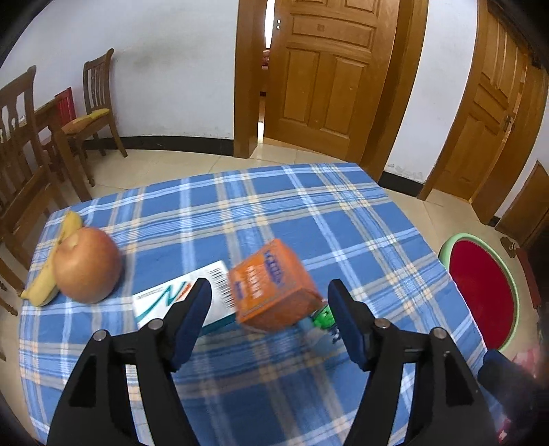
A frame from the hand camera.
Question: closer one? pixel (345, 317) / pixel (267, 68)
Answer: Pixel (345, 317).

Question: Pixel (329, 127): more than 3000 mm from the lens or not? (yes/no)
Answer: No.

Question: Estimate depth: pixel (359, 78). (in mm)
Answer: 995 mm.

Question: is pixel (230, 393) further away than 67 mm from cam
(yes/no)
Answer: Yes.

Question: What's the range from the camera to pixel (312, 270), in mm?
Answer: 198 mm.

